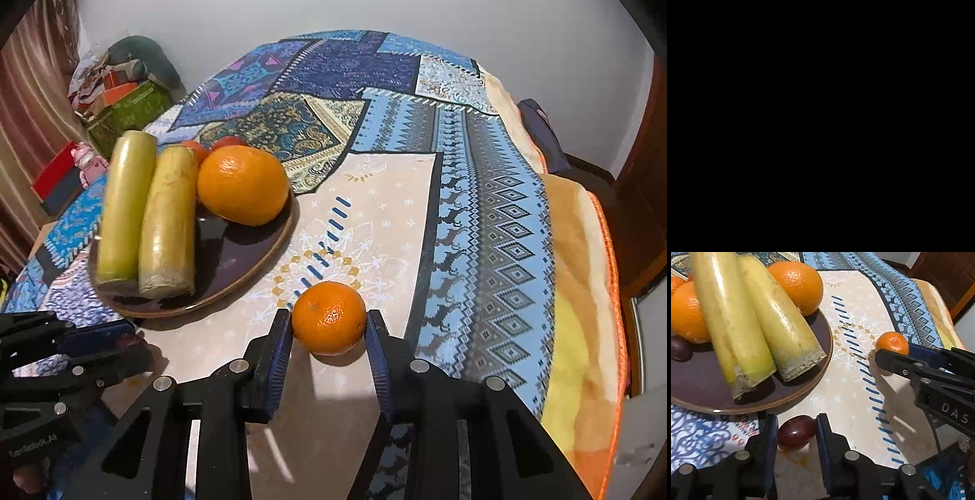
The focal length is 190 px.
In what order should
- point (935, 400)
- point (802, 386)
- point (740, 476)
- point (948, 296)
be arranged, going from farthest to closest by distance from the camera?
point (948, 296), point (802, 386), point (935, 400), point (740, 476)

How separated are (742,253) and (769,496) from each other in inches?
12.32

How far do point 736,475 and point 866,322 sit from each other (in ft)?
0.701

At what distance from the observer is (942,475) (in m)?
0.148

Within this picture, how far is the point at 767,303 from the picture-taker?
0.118 m

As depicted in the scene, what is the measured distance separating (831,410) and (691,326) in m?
0.131

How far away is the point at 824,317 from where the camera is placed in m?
0.201

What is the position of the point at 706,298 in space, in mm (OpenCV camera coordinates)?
(-69, -47, 90)

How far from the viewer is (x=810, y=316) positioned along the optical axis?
198 mm

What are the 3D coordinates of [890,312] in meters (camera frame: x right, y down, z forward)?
(0.092, -0.083, 0.234)

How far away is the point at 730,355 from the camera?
95mm

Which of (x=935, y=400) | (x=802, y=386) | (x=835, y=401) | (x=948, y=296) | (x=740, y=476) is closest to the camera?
(x=740, y=476)

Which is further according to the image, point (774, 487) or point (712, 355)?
point (712, 355)

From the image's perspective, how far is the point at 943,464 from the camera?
15.5cm

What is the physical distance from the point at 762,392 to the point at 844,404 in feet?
0.231

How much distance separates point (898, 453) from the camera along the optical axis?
0.150 m

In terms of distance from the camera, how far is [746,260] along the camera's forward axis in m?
0.120

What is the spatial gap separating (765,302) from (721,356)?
4.9 centimetres

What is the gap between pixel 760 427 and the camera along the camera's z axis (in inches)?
4.93

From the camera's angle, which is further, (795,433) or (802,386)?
(802,386)

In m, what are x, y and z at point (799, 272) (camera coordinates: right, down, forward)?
(-0.020, -0.096, 0.156)

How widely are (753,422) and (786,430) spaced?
0.095 ft

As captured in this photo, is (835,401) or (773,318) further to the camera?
(835,401)
